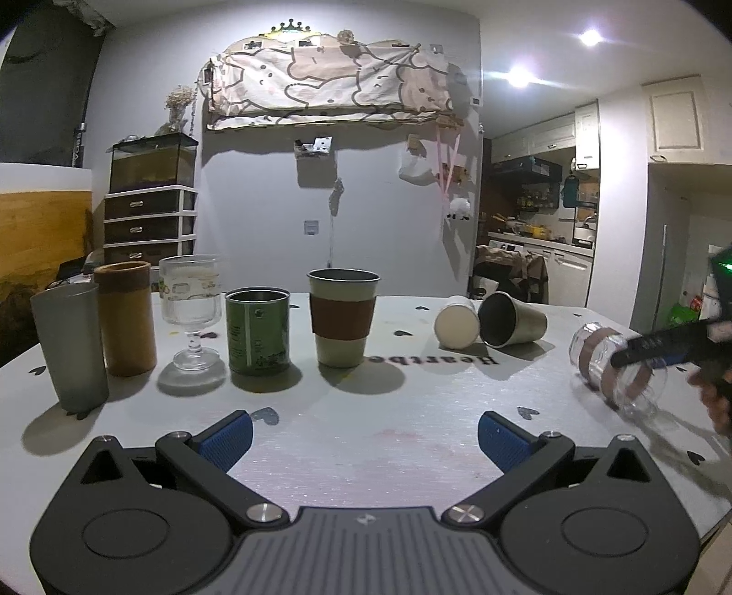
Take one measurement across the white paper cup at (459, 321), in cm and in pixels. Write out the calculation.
Real span ≈ 6.3 cm
Edges: (434, 329), (477, 316)
Apparent span = √((477 - 434)² + (329 - 316)²) = 45 px
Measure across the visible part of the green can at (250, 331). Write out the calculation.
Real span ≈ 7.0 cm
Edges: (226, 331), (289, 331)
Apparent span = 289 - 226 = 63 px
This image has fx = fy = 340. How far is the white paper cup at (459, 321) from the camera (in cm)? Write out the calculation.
Distance = focal length × real span / apparent span = 340 × 6.3 / 45 = 47.6 cm
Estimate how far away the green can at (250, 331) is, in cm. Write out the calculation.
Distance = focal length × real span / apparent span = 340 × 7.0 / 63 = 37.8 cm
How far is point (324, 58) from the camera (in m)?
1.014
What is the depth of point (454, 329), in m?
0.464
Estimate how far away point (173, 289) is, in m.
0.318
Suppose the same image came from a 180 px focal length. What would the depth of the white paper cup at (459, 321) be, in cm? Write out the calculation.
Distance = focal length × real span / apparent span = 180 × 6.3 / 45 = 25.2 cm
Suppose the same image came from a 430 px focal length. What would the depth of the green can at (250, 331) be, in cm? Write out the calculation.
Distance = focal length × real span / apparent span = 430 × 7.0 / 63 = 47.8 cm
